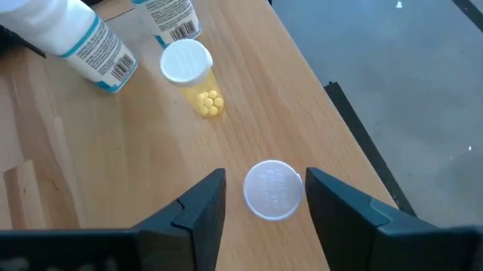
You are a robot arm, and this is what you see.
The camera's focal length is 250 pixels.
Input: The yellow bottle @ (186,60) within 4 cm of the fingers' ends? True or false?
Output: False
Input: How far forward until the jaws are level with the white medicine bottle @ (59,25)? (in cm)
Output: Around 5.5 cm
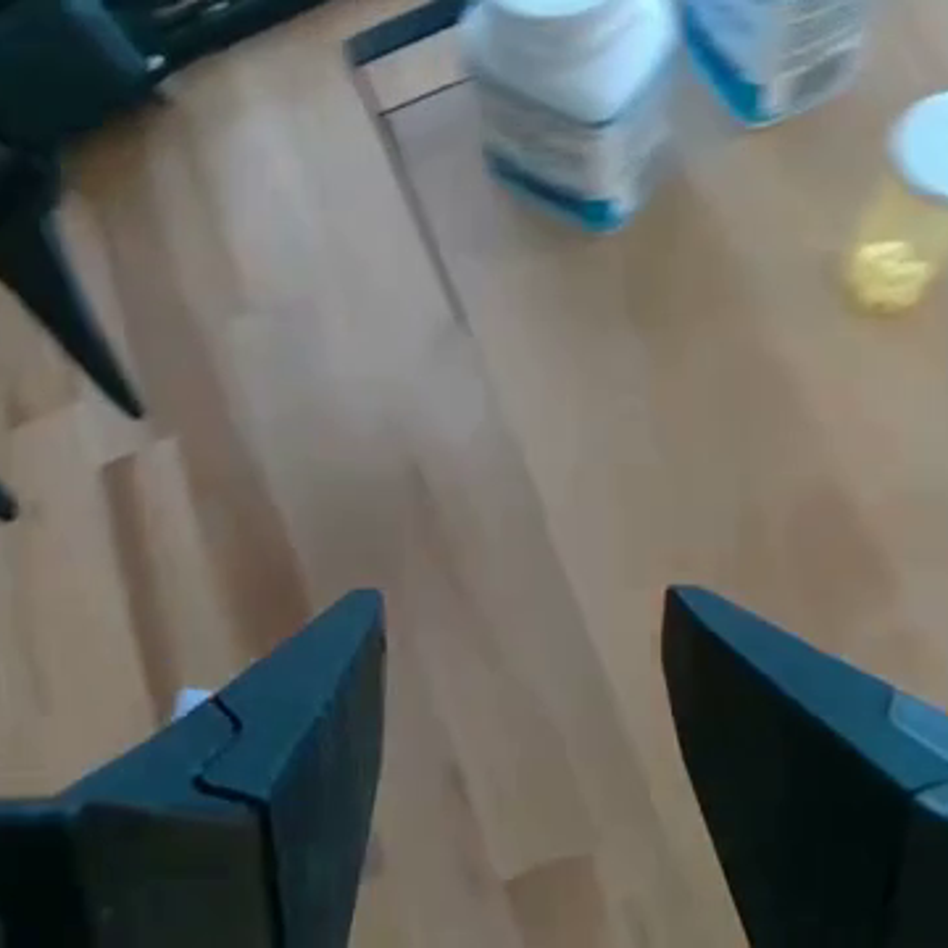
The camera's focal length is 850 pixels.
Input: The white medicine bottle within 30 cm of the fingers' ends? True or false?
Output: True
